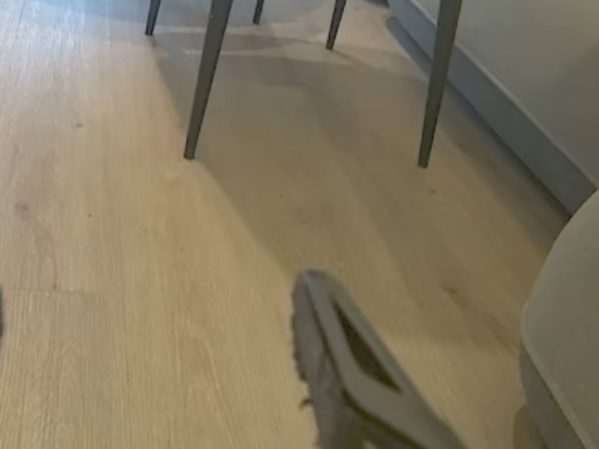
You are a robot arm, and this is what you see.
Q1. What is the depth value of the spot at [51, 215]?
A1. around 0.901 metres

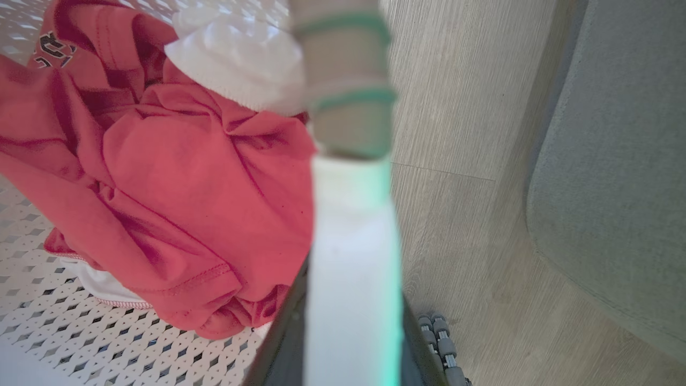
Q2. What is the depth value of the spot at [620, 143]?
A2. around 0.180 metres

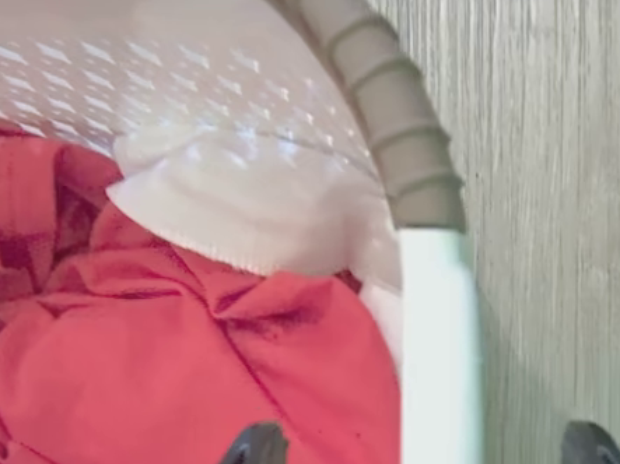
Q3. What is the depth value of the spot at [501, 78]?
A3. around 0.248 metres

